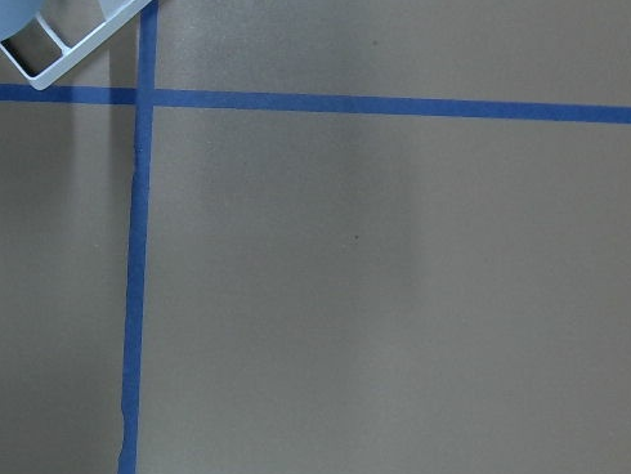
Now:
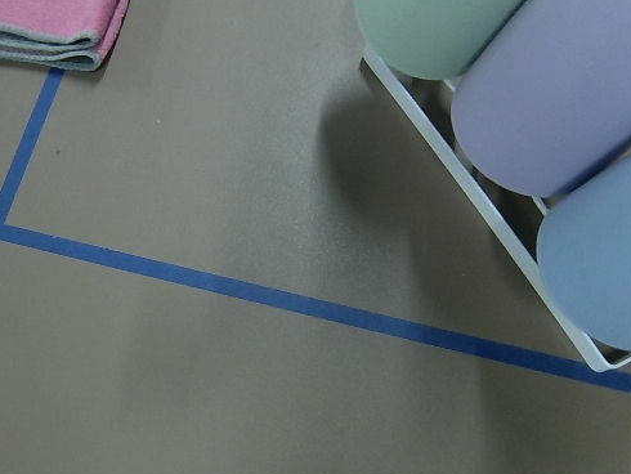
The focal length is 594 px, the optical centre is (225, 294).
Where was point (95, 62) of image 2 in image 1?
out of view
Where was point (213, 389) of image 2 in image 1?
out of view
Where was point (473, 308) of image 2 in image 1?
out of view
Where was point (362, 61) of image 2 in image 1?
out of view
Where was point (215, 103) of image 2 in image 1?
out of view
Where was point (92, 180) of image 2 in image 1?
out of view
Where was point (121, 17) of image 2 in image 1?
out of view
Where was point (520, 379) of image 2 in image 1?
out of view
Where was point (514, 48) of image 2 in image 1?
out of view
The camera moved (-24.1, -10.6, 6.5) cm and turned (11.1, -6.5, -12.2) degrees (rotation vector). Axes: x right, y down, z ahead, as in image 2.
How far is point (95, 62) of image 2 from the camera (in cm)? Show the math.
In image 1: out of view, so can't triangulate
Depth ≈ 36.4 cm
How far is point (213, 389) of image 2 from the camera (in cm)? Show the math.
In image 1: out of view, so can't triangulate
Depth ≈ 31.9 cm
